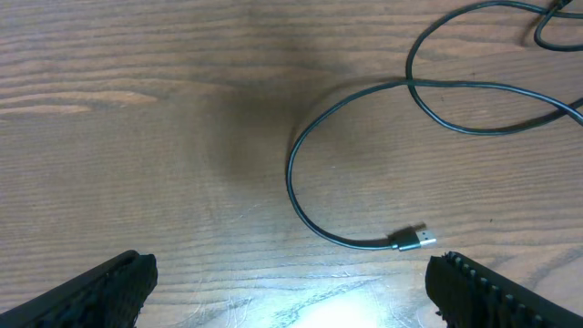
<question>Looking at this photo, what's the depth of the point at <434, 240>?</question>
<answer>About 24.8 cm</answer>
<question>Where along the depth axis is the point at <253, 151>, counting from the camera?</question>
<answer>About 26.1 cm</answer>
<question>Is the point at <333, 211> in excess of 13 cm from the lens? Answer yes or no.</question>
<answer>Yes</answer>
